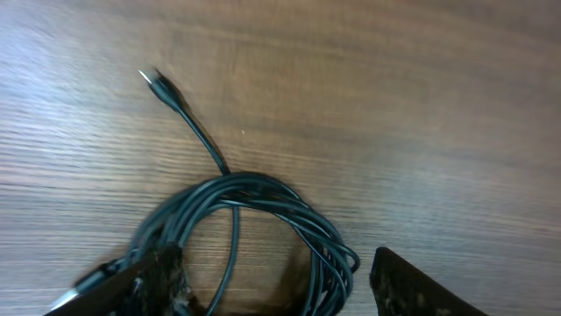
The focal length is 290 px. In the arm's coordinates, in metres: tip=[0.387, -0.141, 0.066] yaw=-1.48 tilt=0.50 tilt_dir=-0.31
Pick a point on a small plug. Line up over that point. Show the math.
Small plug: at (156, 81)
Going straight down, the gripper lands at: (252, 214)
Gap right in the image ≈ -0.054 m
Gap up in the image ≈ 0.076 m
Image right, in the arm's axes = (cos(yaw), sin(yaw)) = (cos(-1.48), sin(-1.48)) = (0.091, -0.996)
Image up, in the arm's axes = (-sin(yaw), cos(yaw)) = (0.996, 0.091)
Move = gap right * image right + gap up * image up = -0.054 * (0.091, -0.996) + 0.076 * (0.996, 0.091) = (0.071, 0.061) m
Goal = tip + move = (0.387, -0.141) + (0.071, 0.061) = (0.458, -0.080) m
Distance to move = sqrt(0.071^2 + 0.061^2) = 0.094 m
Already lined up (within 0.02 m)? 0.094 >= 0.02, so no
